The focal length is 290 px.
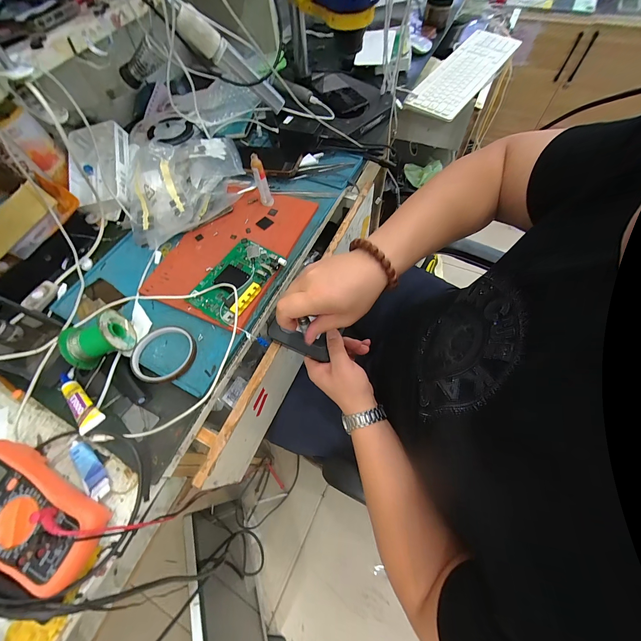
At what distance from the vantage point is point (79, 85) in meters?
0.64

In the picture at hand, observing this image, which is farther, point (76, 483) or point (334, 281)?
point (76, 483)

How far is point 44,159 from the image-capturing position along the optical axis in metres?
0.53

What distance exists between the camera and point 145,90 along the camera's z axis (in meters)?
0.73

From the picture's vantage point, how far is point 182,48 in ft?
1.58

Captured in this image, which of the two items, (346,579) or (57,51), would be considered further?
(346,579)

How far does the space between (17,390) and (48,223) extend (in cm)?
27.3

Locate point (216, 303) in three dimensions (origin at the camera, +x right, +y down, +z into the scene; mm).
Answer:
(-160, -27, 442)

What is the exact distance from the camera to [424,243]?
1.209 feet

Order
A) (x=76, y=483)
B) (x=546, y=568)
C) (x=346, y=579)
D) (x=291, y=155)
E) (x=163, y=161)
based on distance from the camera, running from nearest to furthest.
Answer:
(x=546, y=568), (x=76, y=483), (x=163, y=161), (x=291, y=155), (x=346, y=579)

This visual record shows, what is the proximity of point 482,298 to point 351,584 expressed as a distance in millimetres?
1022

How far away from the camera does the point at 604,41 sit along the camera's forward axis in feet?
3.68

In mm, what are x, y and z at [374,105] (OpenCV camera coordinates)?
(122, -482, 641)

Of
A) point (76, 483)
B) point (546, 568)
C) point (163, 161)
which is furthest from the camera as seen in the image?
point (163, 161)

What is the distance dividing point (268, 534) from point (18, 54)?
124.2 cm

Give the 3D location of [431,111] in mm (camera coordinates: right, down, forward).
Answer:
(268, -505, 690)

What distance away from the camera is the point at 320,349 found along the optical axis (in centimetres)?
42.2

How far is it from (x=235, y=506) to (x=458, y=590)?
0.92 metres

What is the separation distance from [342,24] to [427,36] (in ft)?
1.50

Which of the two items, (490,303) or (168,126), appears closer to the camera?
(490,303)

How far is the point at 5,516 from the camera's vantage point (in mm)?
308

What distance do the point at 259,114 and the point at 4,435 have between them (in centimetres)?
72.8

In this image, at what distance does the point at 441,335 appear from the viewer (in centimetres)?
35.1
